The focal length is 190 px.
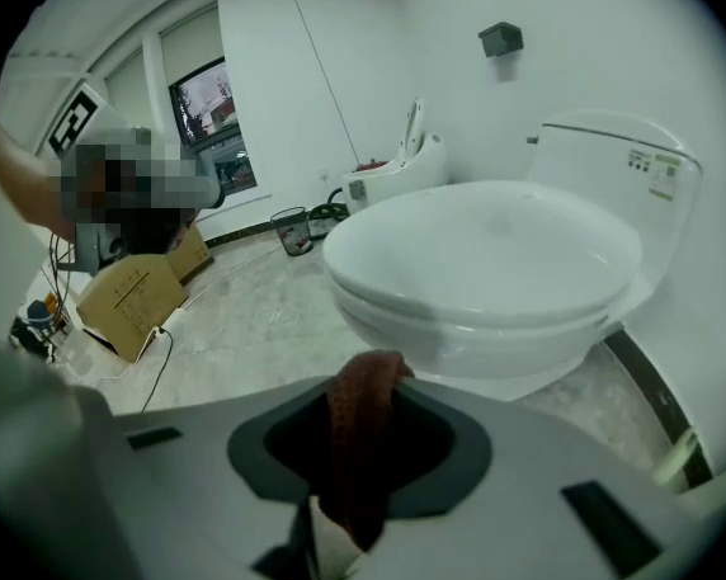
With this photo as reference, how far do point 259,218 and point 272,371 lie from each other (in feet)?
5.432

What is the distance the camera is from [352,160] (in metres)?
1.497

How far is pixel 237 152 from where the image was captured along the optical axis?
1399 mm

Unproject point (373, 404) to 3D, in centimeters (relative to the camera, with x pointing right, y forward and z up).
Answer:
(0.5, 8.1, -5.3)

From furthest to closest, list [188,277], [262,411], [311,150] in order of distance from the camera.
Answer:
1. [311,150]
2. [188,277]
3. [262,411]

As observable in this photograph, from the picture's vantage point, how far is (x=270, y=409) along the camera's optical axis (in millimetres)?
63

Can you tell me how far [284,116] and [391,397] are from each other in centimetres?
199.2

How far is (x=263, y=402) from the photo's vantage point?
0.222 feet

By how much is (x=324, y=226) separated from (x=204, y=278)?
3.439ft

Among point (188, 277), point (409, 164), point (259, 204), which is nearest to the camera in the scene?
point (409, 164)

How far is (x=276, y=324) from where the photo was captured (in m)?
0.765

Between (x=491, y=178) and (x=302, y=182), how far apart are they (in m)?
1.508

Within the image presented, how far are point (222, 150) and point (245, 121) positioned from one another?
1.436ft

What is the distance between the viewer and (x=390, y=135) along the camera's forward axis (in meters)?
1.380

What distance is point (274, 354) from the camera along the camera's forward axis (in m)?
0.643

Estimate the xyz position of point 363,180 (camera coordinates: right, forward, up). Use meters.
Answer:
(0.004, 0.934, 0.584)

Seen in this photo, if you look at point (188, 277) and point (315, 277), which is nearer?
point (315, 277)

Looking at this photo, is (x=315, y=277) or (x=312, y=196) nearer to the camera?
(x=315, y=277)

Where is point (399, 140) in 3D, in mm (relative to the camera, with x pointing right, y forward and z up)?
(326, 1410, 1327)

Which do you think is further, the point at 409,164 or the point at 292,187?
the point at 292,187

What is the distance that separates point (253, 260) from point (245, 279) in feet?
0.859

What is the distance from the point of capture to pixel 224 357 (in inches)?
25.65

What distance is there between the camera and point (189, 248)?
1160 mm
